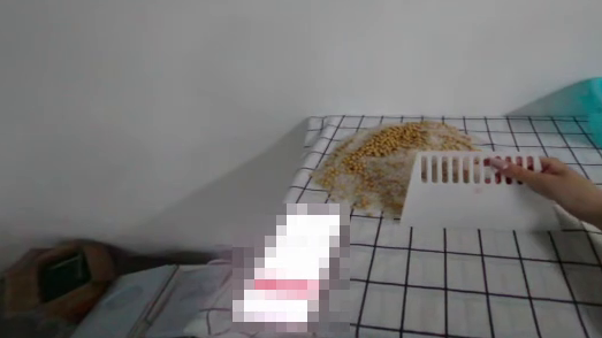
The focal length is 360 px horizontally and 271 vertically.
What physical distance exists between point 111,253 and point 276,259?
1127 millimetres

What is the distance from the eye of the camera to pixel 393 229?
44.7 cm

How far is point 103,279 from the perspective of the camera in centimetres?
131.6

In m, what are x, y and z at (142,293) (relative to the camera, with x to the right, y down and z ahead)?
(-0.404, 0.421, 1.223)

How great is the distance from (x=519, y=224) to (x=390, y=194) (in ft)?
0.508

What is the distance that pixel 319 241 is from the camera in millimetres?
441

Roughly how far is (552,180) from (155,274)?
1173 millimetres

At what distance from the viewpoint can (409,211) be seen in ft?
1.456

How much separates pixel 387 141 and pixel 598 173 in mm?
298

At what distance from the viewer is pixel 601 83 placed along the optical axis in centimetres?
47.0

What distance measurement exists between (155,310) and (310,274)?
0.867m

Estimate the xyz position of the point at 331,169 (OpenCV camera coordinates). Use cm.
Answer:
(4.5, 0.0, 54.2)

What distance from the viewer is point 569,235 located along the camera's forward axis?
38.7 centimetres

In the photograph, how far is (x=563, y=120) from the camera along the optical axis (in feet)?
1.825

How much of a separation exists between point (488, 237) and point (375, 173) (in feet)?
0.553

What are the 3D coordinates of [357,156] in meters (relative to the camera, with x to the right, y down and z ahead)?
(0.083, -0.024, 0.543)

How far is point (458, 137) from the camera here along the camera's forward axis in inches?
21.75

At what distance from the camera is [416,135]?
0.555 m
